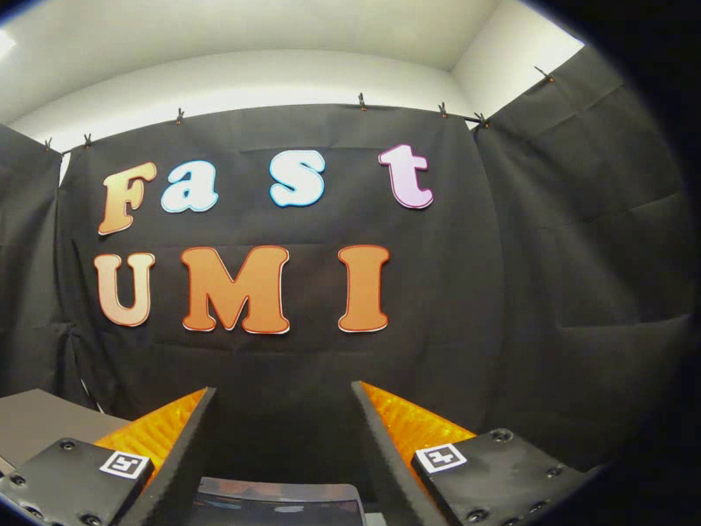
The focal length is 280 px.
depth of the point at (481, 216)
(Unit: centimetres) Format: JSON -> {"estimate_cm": 102.4}
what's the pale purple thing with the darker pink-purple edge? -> it's a cut-out of the lowercase letter t.
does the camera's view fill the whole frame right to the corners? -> no, the wide-angle view is rounded off, leaving some dark corners.
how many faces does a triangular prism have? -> five faces
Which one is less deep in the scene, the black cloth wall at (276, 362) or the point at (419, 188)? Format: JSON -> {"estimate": "black cloth wall at (276, 362)"}
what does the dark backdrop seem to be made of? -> it looks like black fabric, with creases and folds showing.
